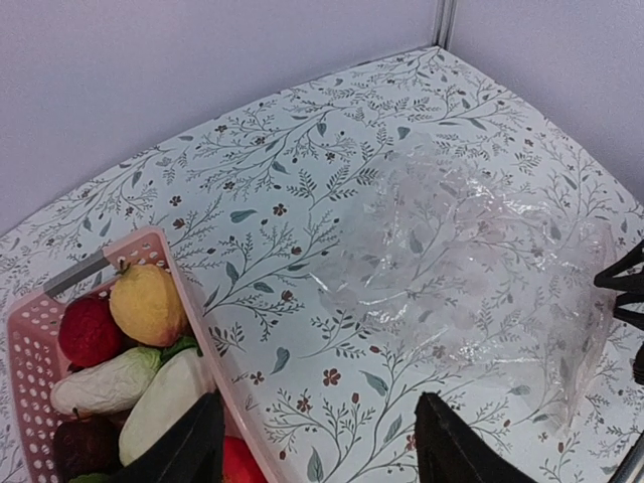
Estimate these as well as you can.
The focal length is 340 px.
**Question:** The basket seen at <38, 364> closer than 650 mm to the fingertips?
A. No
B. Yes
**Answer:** B. Yes

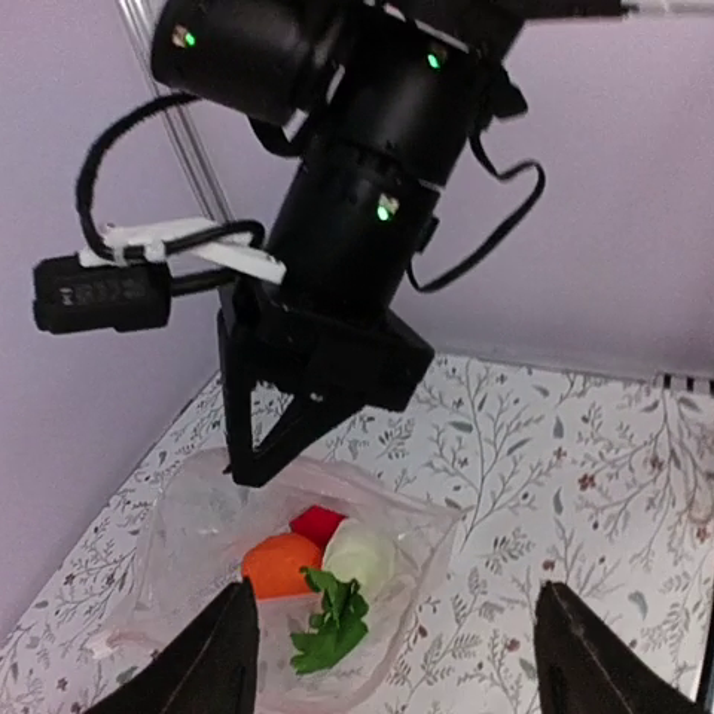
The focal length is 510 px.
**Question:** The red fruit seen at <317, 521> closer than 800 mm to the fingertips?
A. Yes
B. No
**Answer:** A. Yes

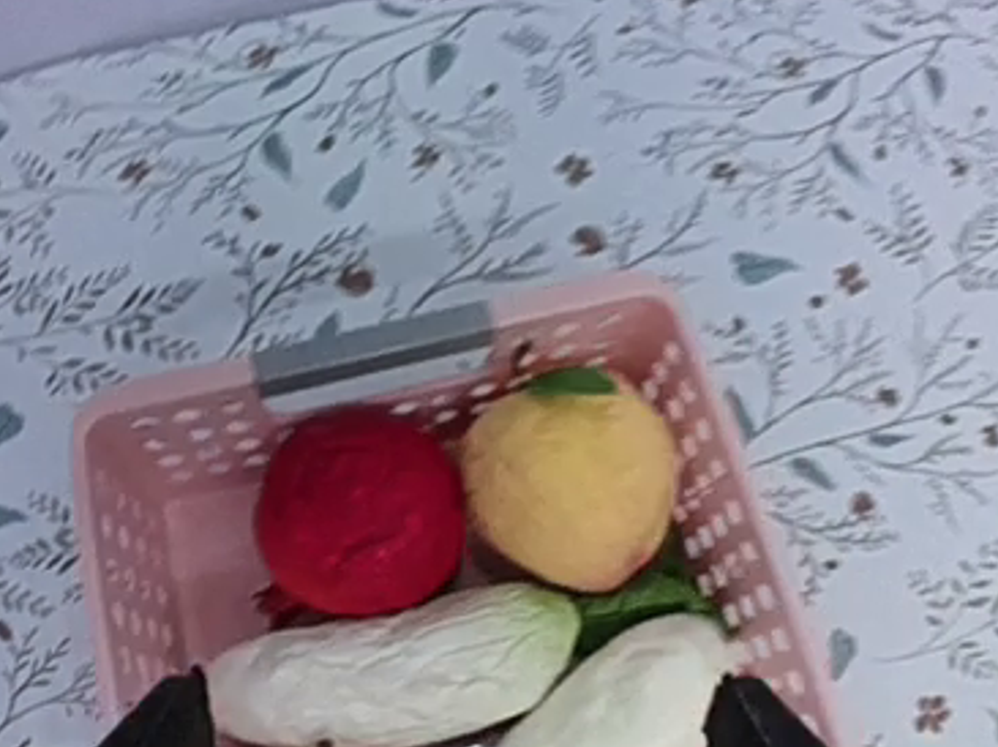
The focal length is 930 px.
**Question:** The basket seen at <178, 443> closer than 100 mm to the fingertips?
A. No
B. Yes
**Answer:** A. No

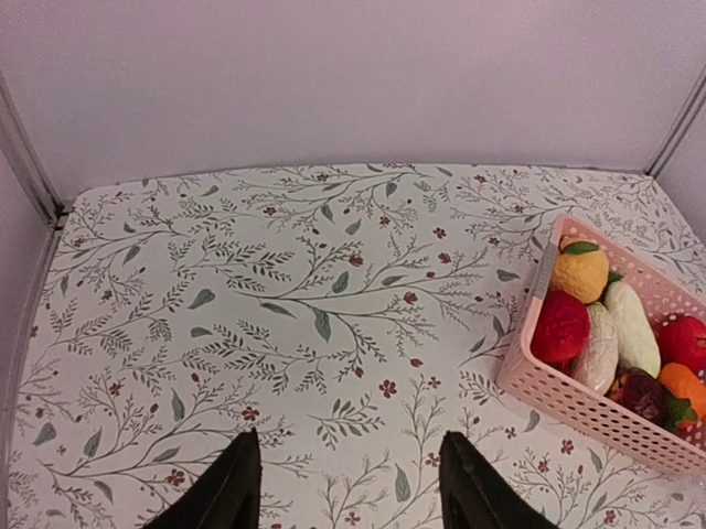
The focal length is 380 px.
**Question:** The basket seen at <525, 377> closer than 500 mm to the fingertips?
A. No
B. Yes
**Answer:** B. Yes

